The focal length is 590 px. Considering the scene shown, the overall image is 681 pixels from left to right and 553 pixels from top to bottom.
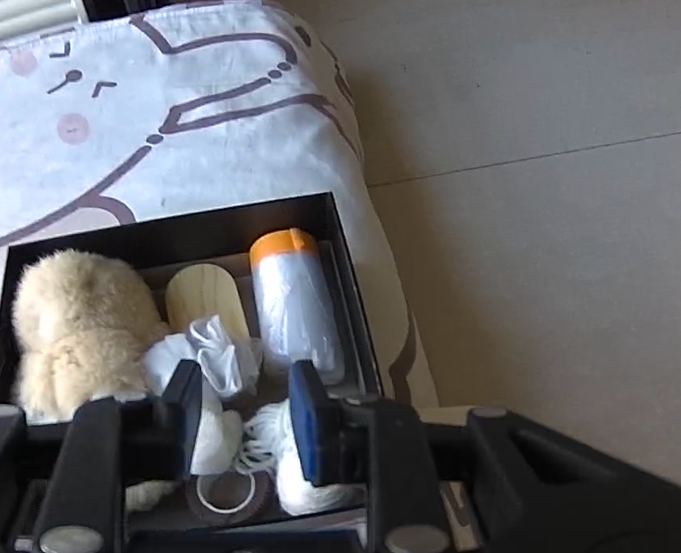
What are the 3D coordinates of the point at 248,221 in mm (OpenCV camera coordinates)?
(-54, -32, 341)

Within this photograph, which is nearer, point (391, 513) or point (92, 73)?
point (391, 513)

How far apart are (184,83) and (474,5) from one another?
572 mm

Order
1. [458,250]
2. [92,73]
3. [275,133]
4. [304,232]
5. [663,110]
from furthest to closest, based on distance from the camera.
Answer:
[663,110] → [458,250] → [92,73] → [275,133] → [304,232]

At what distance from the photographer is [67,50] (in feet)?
1.70

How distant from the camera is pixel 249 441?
0.923 ft

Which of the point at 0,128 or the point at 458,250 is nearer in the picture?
the point at 0,128

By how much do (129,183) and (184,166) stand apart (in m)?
0.04

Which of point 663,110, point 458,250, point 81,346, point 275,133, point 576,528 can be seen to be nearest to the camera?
point 576,528

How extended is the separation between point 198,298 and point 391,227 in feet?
1.04

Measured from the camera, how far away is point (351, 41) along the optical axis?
0.80m

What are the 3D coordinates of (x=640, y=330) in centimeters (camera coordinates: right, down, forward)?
(31.2, 6.0, 55.3)

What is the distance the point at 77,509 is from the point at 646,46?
99.5 centimetres

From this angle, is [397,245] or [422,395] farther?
[397,245]

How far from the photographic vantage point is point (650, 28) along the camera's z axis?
83.5cm

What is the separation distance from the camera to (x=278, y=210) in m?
0.34

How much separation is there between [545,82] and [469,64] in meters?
0.11

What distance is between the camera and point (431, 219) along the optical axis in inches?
24.69

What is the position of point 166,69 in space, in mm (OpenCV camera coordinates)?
(-157, -191, 502)

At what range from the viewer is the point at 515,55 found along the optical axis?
78.2 centimetres

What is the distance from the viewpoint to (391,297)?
402 millimetres

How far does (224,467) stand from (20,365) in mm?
123

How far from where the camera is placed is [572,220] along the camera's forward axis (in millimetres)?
626
